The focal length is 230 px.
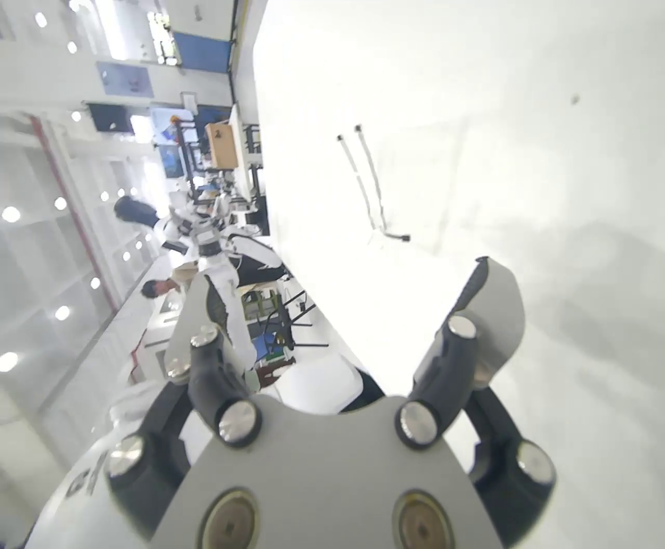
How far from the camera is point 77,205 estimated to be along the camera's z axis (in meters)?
3.78

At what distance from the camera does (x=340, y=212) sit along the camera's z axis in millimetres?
342

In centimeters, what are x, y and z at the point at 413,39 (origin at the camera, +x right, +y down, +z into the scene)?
(4.9, -16.2, 17.2)

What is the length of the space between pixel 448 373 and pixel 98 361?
18.616ft

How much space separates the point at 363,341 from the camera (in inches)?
12.91

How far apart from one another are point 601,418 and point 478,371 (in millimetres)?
93

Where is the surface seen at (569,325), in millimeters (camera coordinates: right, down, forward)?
(111, 34, 116)

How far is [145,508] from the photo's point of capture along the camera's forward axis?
5.4 centimetres

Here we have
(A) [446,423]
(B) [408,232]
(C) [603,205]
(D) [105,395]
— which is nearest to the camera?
(A) [446,423]

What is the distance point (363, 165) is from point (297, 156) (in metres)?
0.25

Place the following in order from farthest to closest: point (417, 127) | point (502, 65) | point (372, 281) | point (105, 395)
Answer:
point (105, 395), point (372, 281), point (417, 127), point (502, 65)

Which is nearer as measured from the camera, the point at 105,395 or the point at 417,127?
the point at 417,127

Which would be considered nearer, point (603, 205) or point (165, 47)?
point (603, 205)

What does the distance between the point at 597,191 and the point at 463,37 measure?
0.12m

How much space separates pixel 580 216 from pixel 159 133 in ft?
18.38

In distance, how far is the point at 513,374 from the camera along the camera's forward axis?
14.5cm

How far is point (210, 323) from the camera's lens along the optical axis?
9.0 centimetres

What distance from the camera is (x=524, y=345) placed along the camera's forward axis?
0.447 feet

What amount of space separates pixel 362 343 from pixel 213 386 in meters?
0.28

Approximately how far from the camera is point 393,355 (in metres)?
0.27

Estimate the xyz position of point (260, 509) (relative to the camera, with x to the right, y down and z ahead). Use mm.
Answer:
(-17, 49, 45)

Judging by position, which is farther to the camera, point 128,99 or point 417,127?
point 128,99

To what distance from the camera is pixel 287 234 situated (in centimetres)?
65.9
